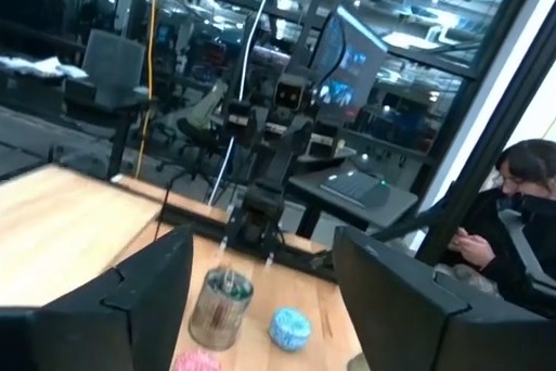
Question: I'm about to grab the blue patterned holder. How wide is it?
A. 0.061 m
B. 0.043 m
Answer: A.

